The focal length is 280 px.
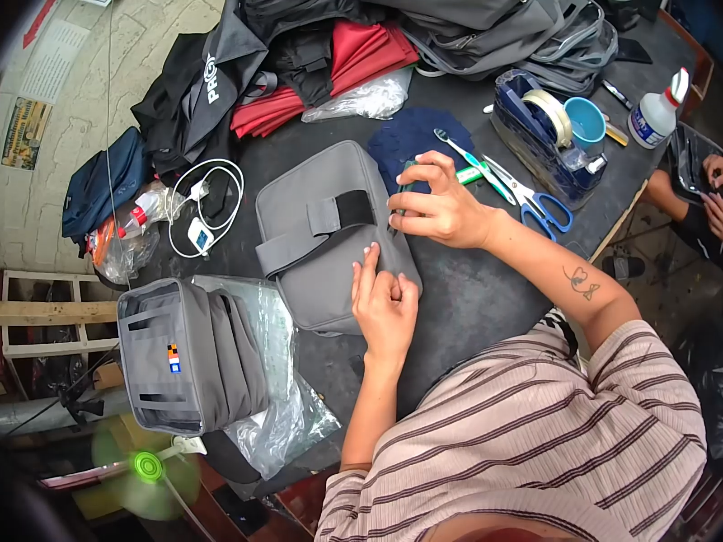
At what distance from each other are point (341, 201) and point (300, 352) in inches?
11.98

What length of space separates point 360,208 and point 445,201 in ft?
0.396

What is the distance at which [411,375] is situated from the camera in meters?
0.441

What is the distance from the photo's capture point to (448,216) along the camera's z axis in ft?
0.864

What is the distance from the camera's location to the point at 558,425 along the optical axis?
15.1 centimetres

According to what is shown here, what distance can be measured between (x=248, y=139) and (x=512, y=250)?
2.058 ft

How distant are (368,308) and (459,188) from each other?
0.165 m

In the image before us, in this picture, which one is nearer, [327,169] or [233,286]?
[327,169]

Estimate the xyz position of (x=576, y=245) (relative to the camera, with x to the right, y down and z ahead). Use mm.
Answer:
(332, -39, 335)

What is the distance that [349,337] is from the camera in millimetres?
472

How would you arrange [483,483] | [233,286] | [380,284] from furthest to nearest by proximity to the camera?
1. [233,286]
2. [380,284]
3. [483,483]

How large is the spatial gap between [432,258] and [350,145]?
21.6 cm

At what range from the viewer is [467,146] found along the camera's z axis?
1.320 ft

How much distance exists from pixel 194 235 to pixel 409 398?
0.638 m

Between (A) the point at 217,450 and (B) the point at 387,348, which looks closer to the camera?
(B) the point at 387,348

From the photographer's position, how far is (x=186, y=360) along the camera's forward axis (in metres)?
0.364

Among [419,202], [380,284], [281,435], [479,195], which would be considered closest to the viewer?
[419,202]

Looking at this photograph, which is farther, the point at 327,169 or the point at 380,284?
the point at 327,169

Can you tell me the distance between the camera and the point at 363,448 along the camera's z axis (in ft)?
1.075

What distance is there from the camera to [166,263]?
0.713m

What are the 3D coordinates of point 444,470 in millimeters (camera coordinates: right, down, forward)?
(69, 171, 186)

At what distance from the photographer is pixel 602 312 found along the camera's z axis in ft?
0.758

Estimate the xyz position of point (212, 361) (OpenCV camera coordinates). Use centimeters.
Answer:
(-25.6, 15.4, 41.1)
